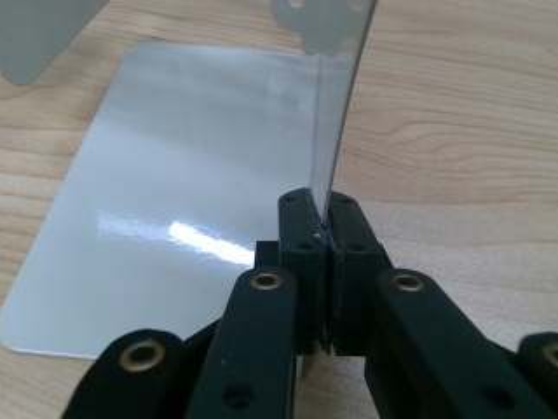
Question: Give the depth of the surface at (344, 383) relative to the camera. Use millimeters.
Answer: 99 mm

Question: For the surface at (389, 124) and the metal plate at (175, 219), how much farther from the camera is the first, in millimeters?
Answer: 25 mm

Question: what is distance of the surface at (201, 152) to the camera
Use millimeters.
Answer: 140 mm

Question: the depth at the surface at (11, 123), in millimeters?
Answer: 149 mm

